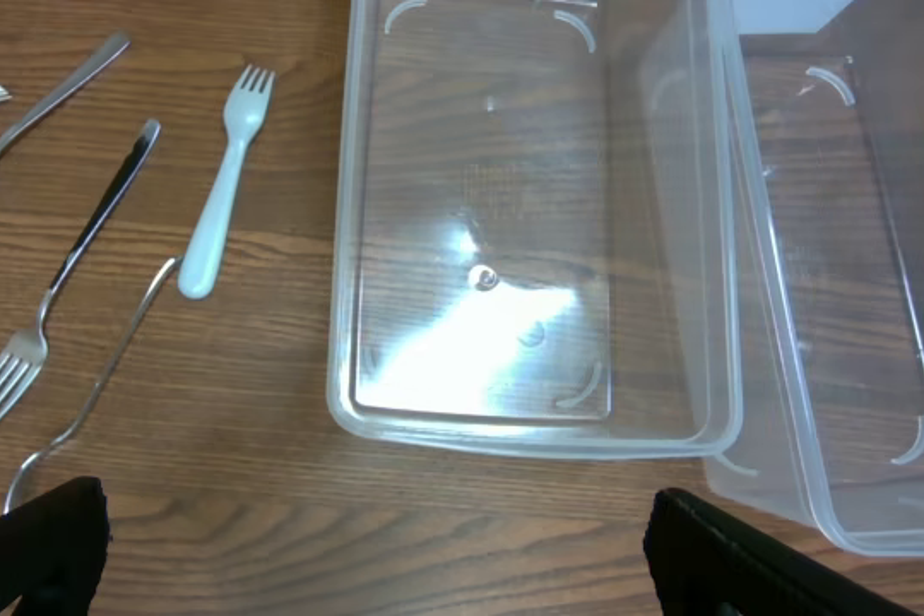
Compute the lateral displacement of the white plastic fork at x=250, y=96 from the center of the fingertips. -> 8.4 centimeters to the left
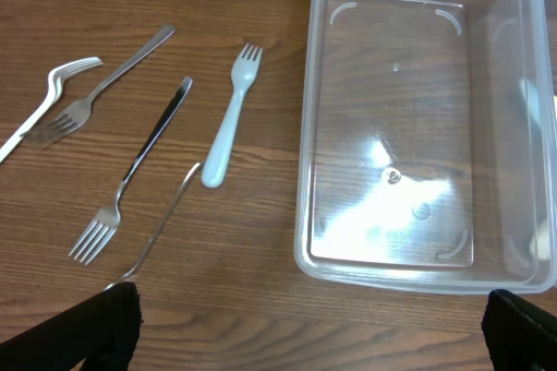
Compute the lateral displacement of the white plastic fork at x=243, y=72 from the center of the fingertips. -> 7.4 centimeters to the left
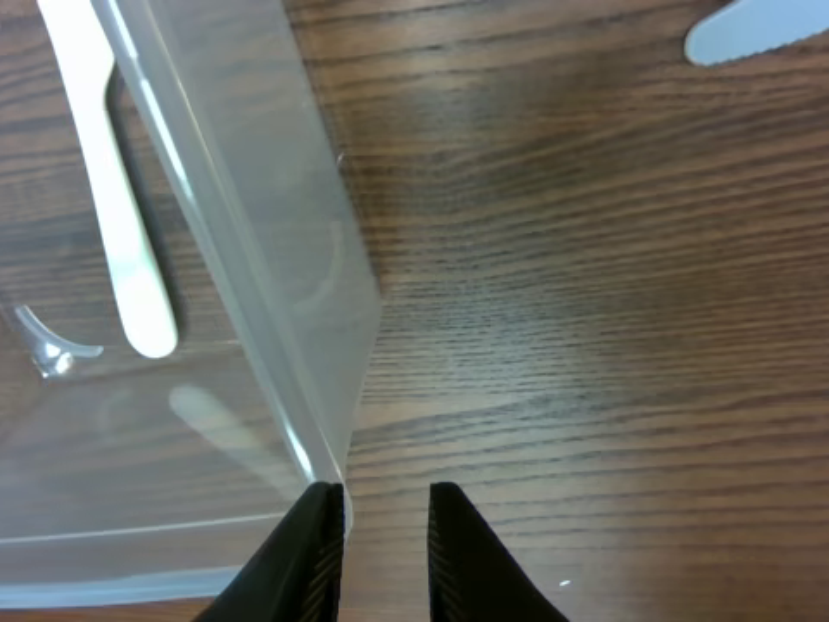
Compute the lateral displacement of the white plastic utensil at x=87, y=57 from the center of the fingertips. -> 9.0 centimeters to the left
